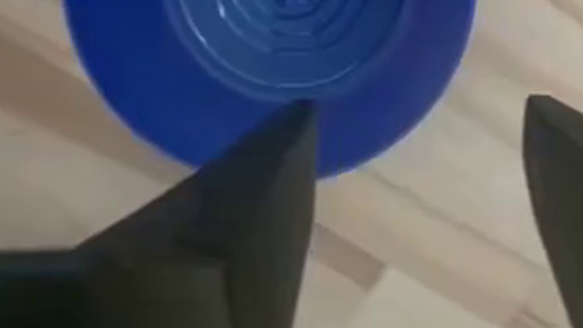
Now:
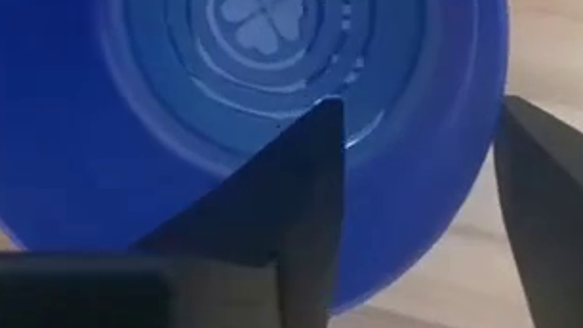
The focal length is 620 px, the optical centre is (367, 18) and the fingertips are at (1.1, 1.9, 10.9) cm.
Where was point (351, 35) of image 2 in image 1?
[340, 10]
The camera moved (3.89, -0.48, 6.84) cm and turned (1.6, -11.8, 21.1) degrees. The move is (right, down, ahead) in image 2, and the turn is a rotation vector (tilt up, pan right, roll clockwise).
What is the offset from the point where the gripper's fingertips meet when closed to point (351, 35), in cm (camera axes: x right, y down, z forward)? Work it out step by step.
Match in image 1: (340, 10)
Lens distortion: small
With the camera's turn undone = (340, 10) rotated by (-1.6, 11.8, -21.1) degrees = (468, 14)
Parallax in x = 468 − 351 = 117 px
Pixels from centre = 468 − 367 = 101 px
Depth = (focal length × move right − pixels from centre × move ahead) / parallax = (620 × 3.89 − 101 × 6.84) / 117 = (2411.8 − 690.84) / 117 = 1720.96 / 117 = 14.7 cm
Right of the camera = (x − centre x) × depth / focal length = (351 − 367) × 14.7 / 620 = -0.4 cm
Down from the camera = (y − centre y) × depth / focal length = (35 − 18) × 14.7 / 620 = 0.4 cm
From the fingertips = (right, down, depth) − fingertips = (-0.4, 0.4, 14.7) − (1.1, 1.9, 10.9) = (-1.5, -1.5, 3.8) cm
Would the fingertips close on that exact spot? no
